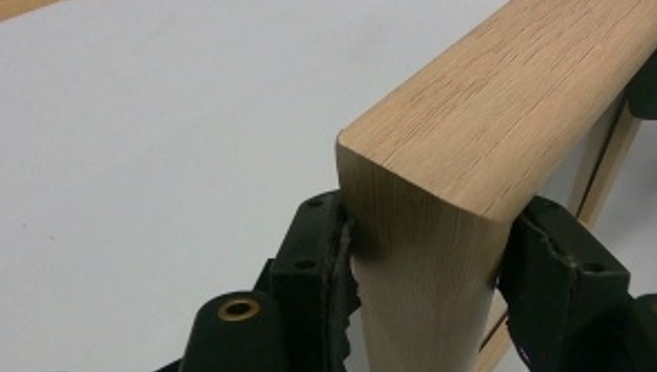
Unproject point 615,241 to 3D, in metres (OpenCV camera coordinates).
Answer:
(0.131, 0.025, 0.206)

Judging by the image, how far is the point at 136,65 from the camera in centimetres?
30.4

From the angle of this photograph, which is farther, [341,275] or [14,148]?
[14,148]

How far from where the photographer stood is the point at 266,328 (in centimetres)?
6.7

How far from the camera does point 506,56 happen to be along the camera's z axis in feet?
0.30

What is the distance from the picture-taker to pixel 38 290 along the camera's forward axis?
0.21 metres

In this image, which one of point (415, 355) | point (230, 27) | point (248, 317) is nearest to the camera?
point (248, 317)

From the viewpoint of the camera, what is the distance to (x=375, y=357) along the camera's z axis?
0.476 feet

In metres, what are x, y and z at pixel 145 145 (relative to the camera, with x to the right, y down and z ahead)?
(-0.092, -0.020, 0.259)

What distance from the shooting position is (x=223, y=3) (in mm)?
347

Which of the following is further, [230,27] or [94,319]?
[230,27]

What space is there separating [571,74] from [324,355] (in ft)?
0.22

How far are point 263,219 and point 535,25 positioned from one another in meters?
0.15

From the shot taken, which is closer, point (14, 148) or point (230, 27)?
point (14, 148)

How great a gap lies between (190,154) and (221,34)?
10.6 cm

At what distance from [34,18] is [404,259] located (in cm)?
34.3

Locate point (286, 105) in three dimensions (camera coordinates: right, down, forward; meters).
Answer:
(-0.022, -0.044, 0.276)

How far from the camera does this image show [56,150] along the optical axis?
0.854 ft

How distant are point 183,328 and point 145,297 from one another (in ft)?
0.07

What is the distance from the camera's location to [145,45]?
317 millimetres

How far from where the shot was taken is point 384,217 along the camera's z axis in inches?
3.41

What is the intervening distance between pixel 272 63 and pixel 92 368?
191mm

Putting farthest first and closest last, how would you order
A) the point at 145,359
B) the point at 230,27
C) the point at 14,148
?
1. the point at 230,27
2. the point at 14,148
3. the point at 145,359
